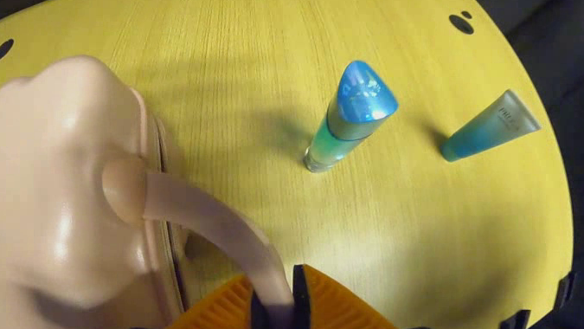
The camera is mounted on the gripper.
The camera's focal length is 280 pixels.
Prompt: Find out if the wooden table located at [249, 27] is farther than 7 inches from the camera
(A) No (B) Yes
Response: B

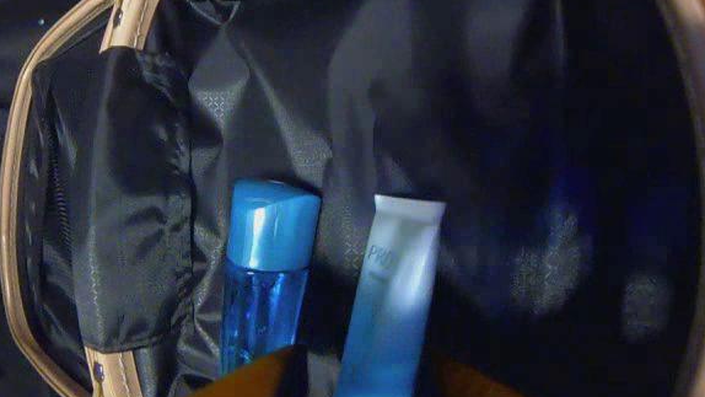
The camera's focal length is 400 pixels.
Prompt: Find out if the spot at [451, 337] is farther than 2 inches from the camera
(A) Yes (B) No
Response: A

